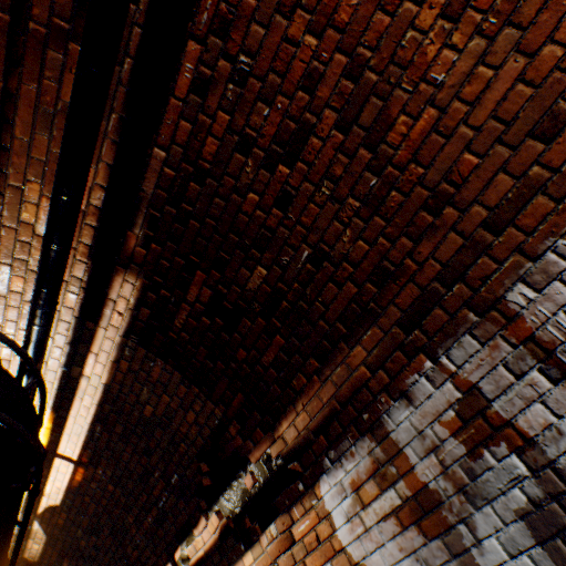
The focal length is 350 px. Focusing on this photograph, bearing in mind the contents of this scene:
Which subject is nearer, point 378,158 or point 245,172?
point 378,158

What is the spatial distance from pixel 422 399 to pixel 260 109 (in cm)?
180

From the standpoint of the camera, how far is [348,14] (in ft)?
5.77

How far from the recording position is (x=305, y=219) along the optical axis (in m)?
2.14

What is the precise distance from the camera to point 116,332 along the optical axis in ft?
9.73

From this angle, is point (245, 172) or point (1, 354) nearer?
point (245, 172)

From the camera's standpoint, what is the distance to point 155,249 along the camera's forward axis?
257 centimetres

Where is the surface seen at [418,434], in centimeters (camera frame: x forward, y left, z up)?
(175, -68, -76)

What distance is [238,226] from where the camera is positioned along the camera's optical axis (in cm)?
233

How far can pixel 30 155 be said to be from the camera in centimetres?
222

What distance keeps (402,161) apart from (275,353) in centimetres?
144

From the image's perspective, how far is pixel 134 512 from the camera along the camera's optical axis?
151 inches

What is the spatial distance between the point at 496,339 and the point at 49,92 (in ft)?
8.77

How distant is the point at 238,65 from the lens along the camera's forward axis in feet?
6.49

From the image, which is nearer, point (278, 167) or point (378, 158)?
point (378, 158)

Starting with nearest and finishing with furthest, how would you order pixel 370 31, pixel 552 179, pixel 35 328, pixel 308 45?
1. pixel 552 179
2. pixel 370 31
3. pixel 308 45
4. pixel 35 328

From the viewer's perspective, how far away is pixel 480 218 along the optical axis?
1.59 metres

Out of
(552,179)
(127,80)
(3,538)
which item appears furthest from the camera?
(3,538)

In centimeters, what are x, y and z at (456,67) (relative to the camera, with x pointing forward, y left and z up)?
(161, -79, 98)

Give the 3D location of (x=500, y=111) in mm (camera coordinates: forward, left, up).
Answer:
(1529, -942, 743)

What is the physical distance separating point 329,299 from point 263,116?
1.13 m

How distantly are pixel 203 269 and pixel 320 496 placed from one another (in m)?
1.68

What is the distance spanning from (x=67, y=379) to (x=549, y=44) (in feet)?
13.2
